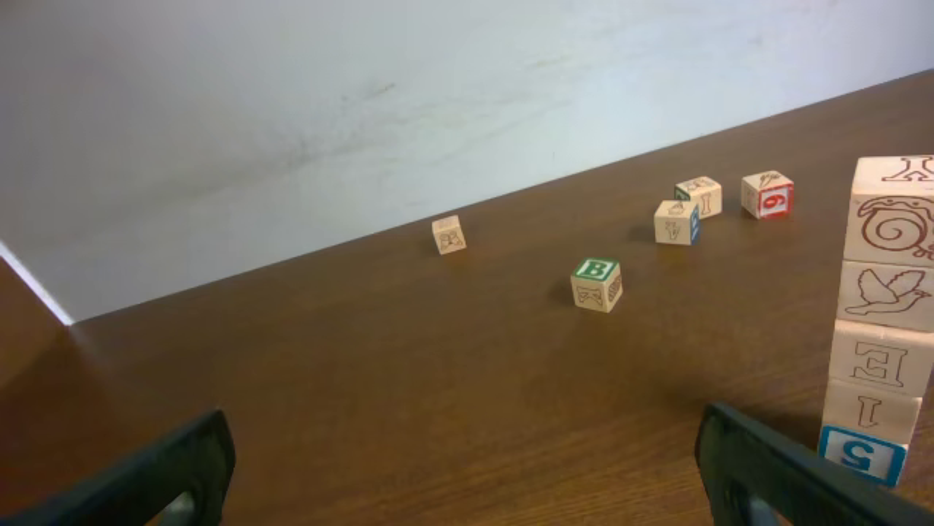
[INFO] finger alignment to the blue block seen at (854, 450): Right by 18.3 centimetres and down by 10.4 centimetres
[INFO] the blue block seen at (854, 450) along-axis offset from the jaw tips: 9.0 centimetres
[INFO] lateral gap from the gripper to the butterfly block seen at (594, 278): Right by 9.9 centimetres
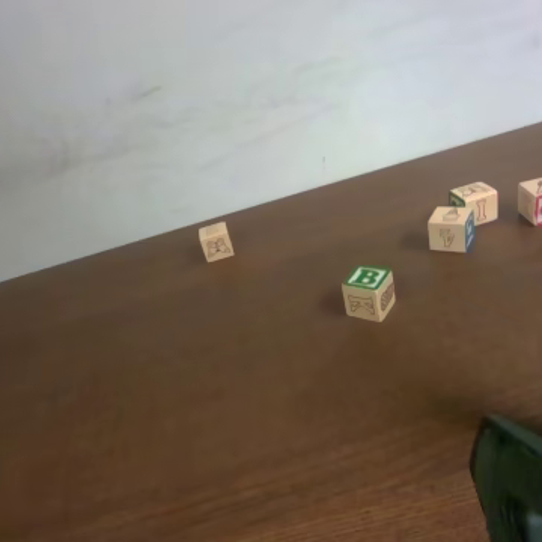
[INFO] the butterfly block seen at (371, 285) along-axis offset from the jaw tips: 25.8 centimetres
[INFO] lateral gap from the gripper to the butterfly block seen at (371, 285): Right by 10.3 centimetres
